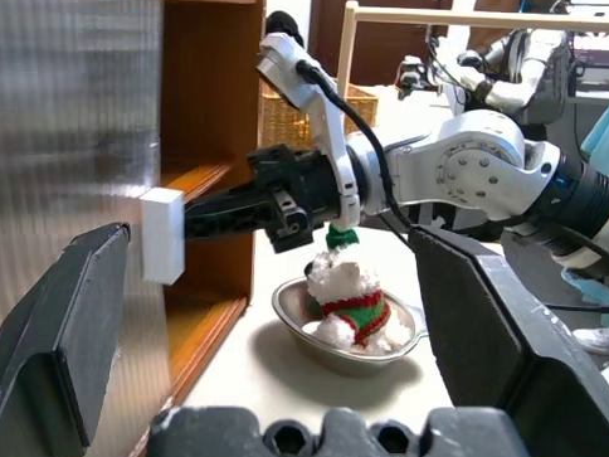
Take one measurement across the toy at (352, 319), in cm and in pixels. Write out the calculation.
Real size ≈ 9.6 cm
Endpoints: (318, 255), (372, 354)
Size in the image = √((372 − 318)² + (354 − 255)²) = 113 px
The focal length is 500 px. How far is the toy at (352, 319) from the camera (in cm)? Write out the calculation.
Distance from the camera = focal length × real size / size in the image = 500 × 9.6 / 113 = 42.5 cm
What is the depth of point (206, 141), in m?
0.472
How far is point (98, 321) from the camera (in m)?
0.087
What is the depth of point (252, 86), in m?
0.435
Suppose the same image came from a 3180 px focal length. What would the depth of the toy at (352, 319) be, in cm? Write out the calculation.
Distance from the camera = focal length × real size / size in the image = 3180 × 9.6 / 113 = 270.2 cm
